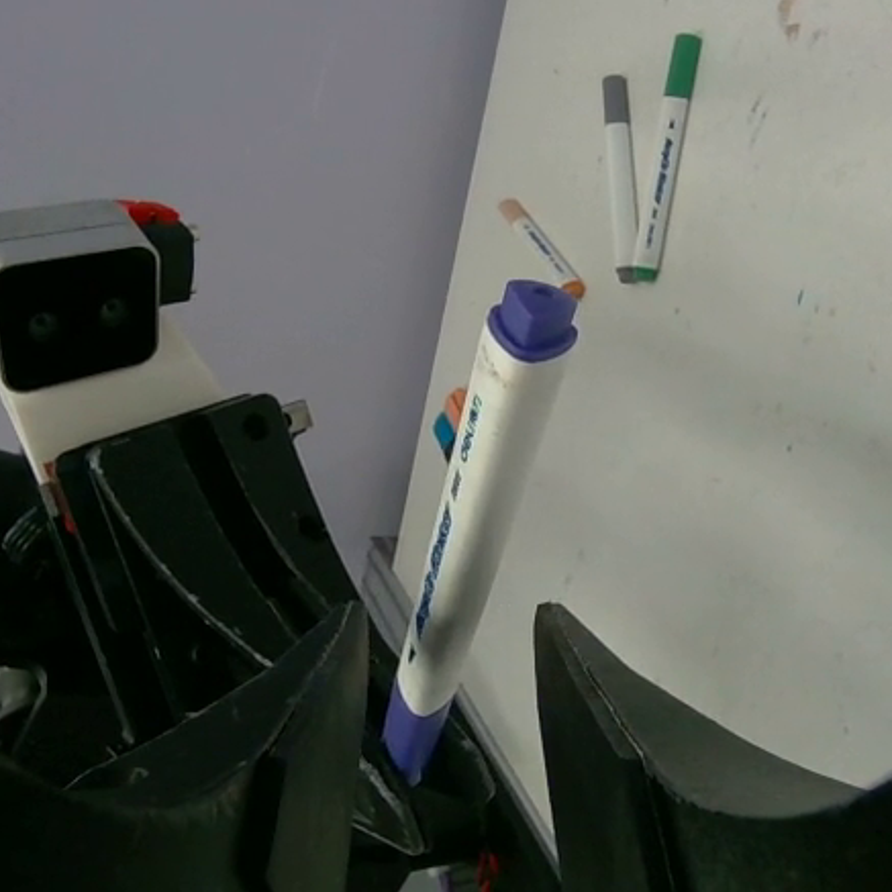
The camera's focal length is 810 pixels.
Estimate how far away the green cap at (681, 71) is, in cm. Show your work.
Physical span ≈ 3.1 cm
Edge pixels: (677, 97), (689, 33)
Span in pixels = sqrt((689 - 677)^2 + (97 - 33)^2) = 65 px
Depth = focal length * physical span / span in pixels = 810 * 3.1 / 65 = 38.6 cm
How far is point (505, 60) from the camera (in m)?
0.590
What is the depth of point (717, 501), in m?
0.379
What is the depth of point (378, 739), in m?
0.180
